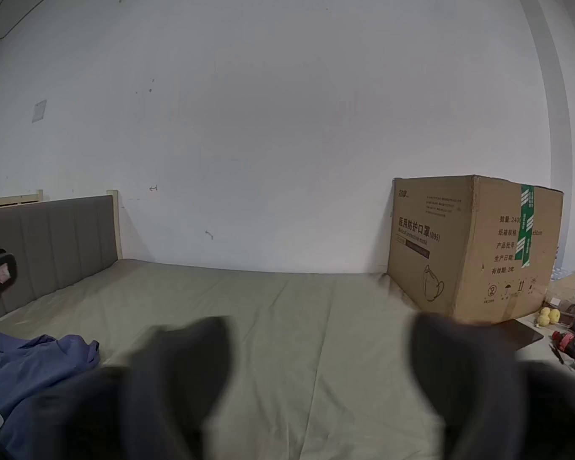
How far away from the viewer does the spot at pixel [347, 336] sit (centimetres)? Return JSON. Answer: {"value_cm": 64.9}
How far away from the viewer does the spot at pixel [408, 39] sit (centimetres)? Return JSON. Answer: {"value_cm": 93.3}
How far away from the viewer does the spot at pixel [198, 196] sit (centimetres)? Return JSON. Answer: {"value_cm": 116.1}
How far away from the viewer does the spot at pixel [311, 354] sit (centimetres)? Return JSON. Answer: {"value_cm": 57.4}
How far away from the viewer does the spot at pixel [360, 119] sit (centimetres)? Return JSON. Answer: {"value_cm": 105.5}
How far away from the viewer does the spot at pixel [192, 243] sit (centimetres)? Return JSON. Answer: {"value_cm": 120.7}
